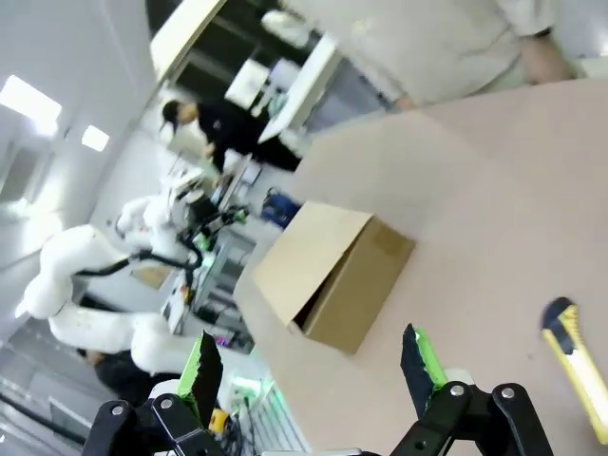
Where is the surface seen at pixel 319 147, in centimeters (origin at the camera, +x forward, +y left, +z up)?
(106.1, -4.9, 27.8)

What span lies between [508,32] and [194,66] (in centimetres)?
619.8

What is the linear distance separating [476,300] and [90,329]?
35.10 inches

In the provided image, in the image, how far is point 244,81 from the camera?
4577 millimetres

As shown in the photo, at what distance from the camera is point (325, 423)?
0.448 m

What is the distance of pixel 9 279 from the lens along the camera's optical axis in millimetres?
2682

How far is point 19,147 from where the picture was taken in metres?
2.004

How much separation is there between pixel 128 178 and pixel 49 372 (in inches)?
142.65

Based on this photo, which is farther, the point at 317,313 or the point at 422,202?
the point at 422,202

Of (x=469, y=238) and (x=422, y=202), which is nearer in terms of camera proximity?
(x=469, y=238)

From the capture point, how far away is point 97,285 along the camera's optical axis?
515.6 centimetres

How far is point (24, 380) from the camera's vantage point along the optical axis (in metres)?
2.460

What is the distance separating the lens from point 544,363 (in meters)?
0.236

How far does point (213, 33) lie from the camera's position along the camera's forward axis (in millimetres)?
5438

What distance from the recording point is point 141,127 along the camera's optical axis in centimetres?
541.4

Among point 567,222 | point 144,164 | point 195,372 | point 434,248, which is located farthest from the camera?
point 144,164

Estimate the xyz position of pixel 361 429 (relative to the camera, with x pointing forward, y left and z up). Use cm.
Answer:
(38.5, -7.3, -24.4)

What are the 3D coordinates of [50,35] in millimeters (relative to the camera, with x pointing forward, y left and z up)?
(1637, 1777, 1408)

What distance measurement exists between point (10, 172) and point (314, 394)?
115.78 inches

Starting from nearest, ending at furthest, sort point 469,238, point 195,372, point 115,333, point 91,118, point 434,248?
point 195,372
point 469,238
point 434,248
point 115,333
point 91,118

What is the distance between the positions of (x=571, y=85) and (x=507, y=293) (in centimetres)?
28.2

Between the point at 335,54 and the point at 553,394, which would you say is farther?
the point at 335,54

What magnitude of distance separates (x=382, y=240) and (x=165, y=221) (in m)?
0.554
